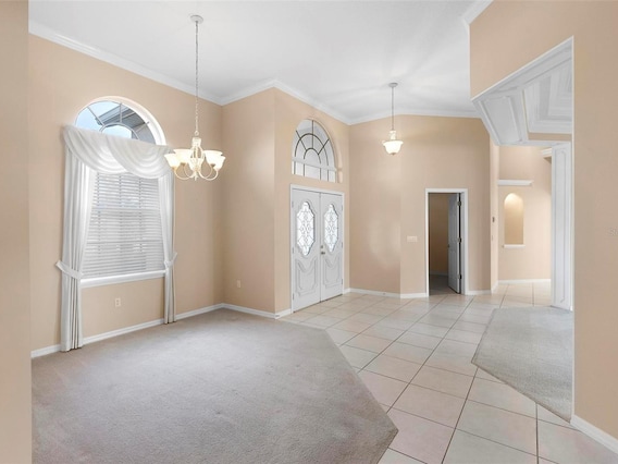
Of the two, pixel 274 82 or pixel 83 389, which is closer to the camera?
pixel 83 389

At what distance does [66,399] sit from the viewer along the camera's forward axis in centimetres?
267

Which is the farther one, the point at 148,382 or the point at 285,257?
the point at 285,257

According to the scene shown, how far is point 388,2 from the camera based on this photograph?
331 centimetres

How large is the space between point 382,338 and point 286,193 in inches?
104

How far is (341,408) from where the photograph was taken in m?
2.59

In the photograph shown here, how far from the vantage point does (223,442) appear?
217cm

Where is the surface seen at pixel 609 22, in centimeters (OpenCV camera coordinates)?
(193, -134, 215)

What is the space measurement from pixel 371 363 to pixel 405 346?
2.16 ft

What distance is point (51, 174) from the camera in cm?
363

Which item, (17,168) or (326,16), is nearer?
(17,168)

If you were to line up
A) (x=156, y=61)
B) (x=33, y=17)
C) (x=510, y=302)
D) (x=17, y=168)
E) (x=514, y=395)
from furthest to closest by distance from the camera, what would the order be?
(x=510, y=302)
(x=156, y=61)
(x=33, y=17)
(x=514, y=395)
(x=17, y=168)

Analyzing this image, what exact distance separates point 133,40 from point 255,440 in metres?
4.42

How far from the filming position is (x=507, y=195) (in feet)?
27.1

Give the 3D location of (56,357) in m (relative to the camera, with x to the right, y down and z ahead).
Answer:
(-2.77, 1.37, 3.48)

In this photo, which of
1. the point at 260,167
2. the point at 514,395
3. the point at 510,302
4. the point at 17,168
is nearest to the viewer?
the point at 17,168

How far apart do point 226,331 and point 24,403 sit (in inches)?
127

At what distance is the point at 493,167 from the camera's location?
6.97m

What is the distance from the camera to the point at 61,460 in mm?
1971

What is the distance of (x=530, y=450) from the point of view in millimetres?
2137

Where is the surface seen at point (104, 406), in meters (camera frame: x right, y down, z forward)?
(-1.64, 1.40, 2.57)

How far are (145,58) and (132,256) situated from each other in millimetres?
2665

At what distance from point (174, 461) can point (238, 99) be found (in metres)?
5.02
